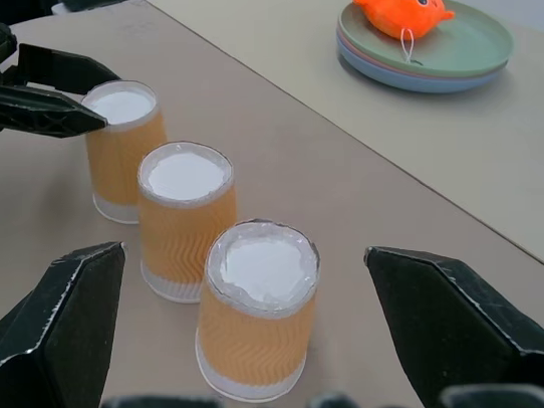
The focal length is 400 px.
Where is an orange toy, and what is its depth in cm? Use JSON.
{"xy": [409, 15], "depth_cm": 44.3}
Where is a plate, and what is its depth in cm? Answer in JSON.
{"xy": [469, 45], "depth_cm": 46.0}
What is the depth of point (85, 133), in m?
0.250
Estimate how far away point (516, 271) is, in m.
0.284
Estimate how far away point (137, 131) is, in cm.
25.6
